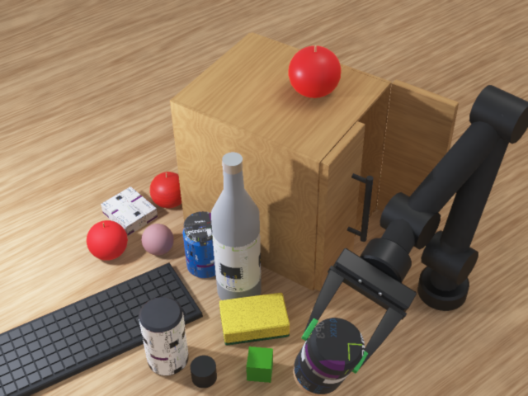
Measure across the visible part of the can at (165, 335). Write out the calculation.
Actual span ≈ 6.4 cm
Opposite edges: (142, 339), (185, 333)
Span in the image = √((185 - 142)² + (339 - 333)²) = 43 px
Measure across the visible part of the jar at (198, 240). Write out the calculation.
Actual span ≈ 11.7 cm
Opposite edges: (196, 212), (201, 277)
Span in the image = √((201 - 196)² + (277 - 212)²) = 65 px
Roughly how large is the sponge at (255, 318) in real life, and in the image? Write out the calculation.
Actual span ≈ 10.6 cm
Opposite edges: (222, 323), (287, 314)
Span in the image = √((287 - 222)² + (323 - 314)²) = 66 px
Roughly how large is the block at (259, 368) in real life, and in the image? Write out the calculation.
Actual span ≈ 5.2 cm
Opposite edges: (258, 381), (261, 347)
Span in the image = √((261 - 258)² + (381 - 347)²) = 34 px
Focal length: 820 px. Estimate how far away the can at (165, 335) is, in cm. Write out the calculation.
Depth = focal length · actual span / span in the image = 820 · 6.4 / 43 = 122.0 cm
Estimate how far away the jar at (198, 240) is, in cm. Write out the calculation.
Depth = focal length · actual span / span in the image = 820 · 11.7 / 65 = 147.6 cm
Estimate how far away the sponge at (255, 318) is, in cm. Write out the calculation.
Depth = focal length · actual span / span in the image = 820 · 10.6 / 66 = 131.7 cm
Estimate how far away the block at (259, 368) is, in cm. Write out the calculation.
Depth = focal length · actual span / span in the image = 820 · 5.2 / 34 = 125.4 cm
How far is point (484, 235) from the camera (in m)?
1.493
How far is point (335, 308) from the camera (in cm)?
137.8
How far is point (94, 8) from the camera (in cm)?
206.5
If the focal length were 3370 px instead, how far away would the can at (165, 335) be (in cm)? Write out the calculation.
Depth = focal length · actual span / span in the image = 3370 · 6.4 / 43 = 501.6 cm
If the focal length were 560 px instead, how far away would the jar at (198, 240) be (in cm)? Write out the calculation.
Depth = focal length · actual span / span in the image = 560 · 11.7 / 65 = 100.8 cm
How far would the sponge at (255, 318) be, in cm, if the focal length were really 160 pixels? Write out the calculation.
Depth = focal length · actual span / span in the image = 160 · 10.6 / 66 = 25.7 cm
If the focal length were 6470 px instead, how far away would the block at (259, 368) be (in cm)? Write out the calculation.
Depth = focal length · actual span / span in the image = 6470 · 5.2 / 34 = 989.5 cm
